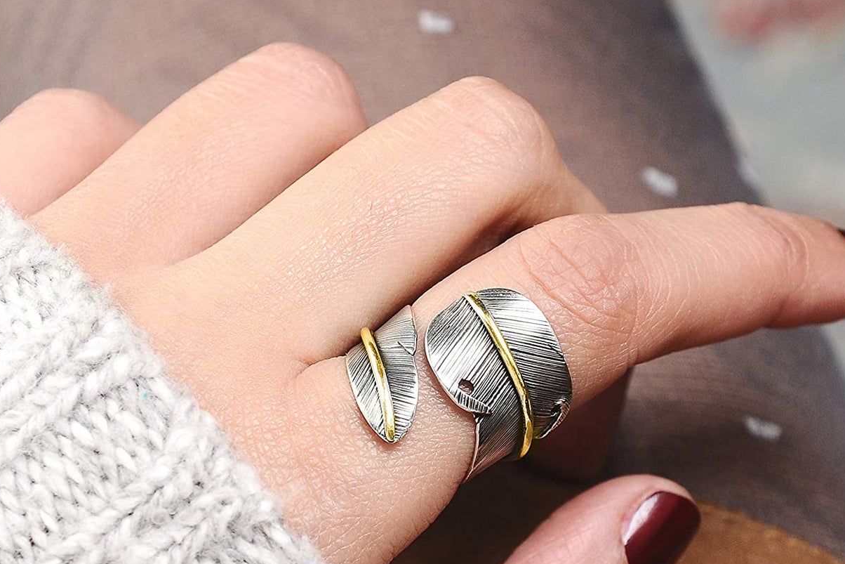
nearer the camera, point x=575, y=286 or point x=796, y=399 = point x=575, y=286
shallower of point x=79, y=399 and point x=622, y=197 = point x=79, y=399
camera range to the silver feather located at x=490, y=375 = 16 centimetres
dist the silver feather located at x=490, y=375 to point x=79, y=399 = 4 centimetres
